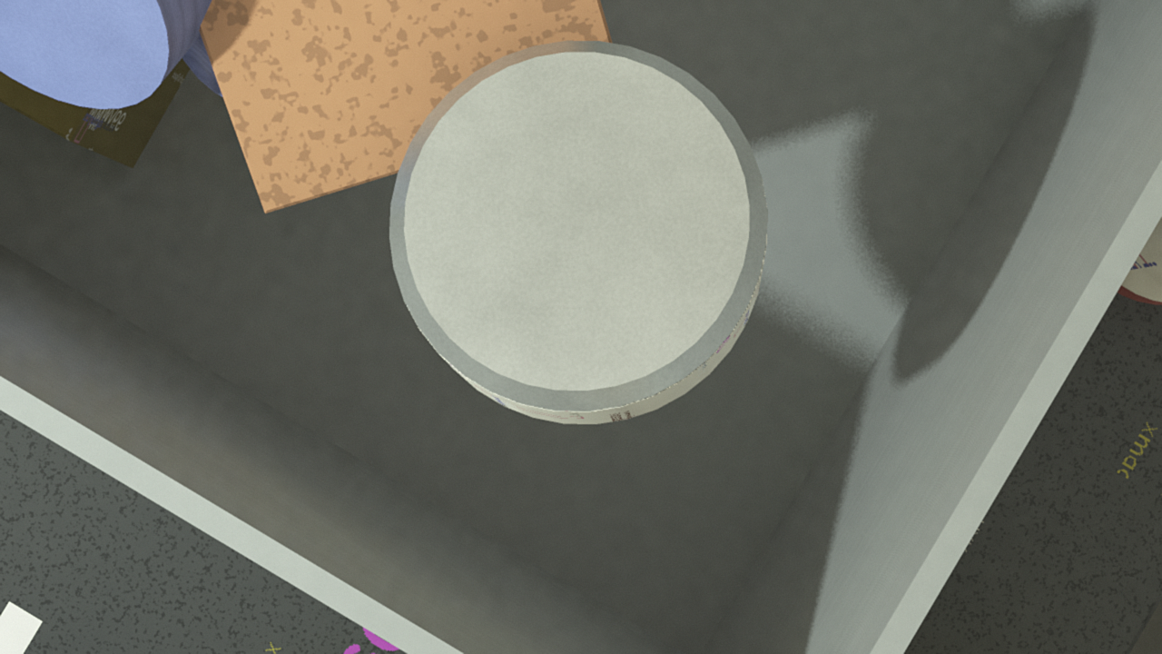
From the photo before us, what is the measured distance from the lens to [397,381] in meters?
0.593

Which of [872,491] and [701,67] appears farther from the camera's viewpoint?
[701,67]

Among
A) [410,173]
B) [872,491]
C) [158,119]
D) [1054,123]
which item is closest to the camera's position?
[410,173]

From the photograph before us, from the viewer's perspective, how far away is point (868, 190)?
1.950 feet

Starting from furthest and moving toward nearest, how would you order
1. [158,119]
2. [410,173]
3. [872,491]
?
[158,119] > [872,491] > [410,173]

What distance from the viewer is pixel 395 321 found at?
59.4 centimetres

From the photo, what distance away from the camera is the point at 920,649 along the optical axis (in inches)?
23.41

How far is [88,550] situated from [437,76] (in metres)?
0.235

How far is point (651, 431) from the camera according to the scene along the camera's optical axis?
0.593 meters

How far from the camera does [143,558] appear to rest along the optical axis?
595 millimetres

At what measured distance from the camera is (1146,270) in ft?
1.788

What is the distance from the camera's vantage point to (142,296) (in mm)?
594

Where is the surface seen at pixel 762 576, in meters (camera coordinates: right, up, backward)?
(0.055, -0.076, -0.562)

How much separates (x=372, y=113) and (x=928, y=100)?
0.220m

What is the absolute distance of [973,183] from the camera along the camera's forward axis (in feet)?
1.950

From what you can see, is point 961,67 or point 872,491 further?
point 961,67

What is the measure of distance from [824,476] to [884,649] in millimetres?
183

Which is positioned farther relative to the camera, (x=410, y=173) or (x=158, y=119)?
(x=158, y=119)

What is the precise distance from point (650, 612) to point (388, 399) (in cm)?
10.8

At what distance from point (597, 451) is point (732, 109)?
0.388ft

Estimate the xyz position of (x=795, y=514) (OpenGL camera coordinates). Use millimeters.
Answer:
(66, -58, -568)

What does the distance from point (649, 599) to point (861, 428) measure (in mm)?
98

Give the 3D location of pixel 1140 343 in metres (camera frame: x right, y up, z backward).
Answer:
(0.181, -0.005, -0.596)
